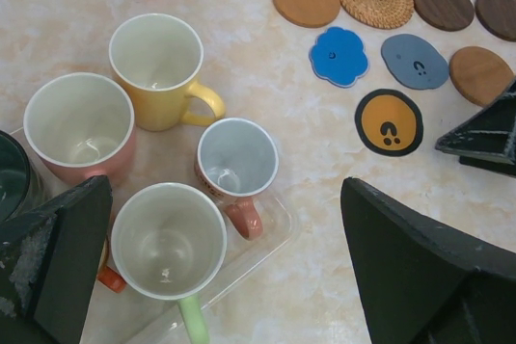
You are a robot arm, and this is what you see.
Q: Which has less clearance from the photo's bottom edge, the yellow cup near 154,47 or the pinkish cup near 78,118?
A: The pinkish cup
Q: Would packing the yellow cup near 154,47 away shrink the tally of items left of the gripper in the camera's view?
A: Yes
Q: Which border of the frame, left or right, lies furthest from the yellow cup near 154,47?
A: Right
